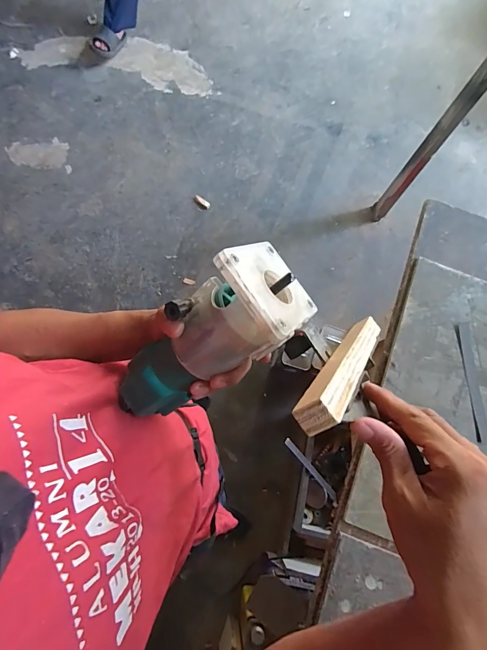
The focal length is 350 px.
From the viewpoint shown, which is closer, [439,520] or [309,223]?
[439,520]

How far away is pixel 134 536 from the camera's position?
0.917 ft

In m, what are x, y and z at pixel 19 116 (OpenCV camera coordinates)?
(-1.111, -1.030, 1.664)

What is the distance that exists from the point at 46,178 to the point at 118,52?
82.4 centimetres

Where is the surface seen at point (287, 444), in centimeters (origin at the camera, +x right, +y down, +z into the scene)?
(15.8, 44.0, 129.5)

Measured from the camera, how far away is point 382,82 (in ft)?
6.087

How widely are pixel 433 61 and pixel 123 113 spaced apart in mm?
1648

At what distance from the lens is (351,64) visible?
1877mm

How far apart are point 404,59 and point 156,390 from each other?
233.2cm

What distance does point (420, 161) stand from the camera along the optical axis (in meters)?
1.317

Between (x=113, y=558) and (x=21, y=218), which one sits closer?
(x=113, y=558)

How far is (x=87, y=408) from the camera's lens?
1.027 ft

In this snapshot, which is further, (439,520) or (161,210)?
(161,210)

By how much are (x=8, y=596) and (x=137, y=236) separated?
4.993 ft

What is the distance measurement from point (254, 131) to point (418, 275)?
1.343 metres

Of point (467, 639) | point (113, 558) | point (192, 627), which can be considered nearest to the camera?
point (467, 639)

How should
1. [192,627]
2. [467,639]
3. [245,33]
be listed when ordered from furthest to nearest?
[245,33], [192,627], [467,639]

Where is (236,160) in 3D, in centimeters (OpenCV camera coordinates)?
(-4.1, -79.1, 169.6)

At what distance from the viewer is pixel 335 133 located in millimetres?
1779

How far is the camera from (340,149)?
1.768 m

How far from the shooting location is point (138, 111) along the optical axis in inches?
68.91

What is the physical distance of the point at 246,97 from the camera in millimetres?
1814

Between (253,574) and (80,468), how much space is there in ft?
4.117
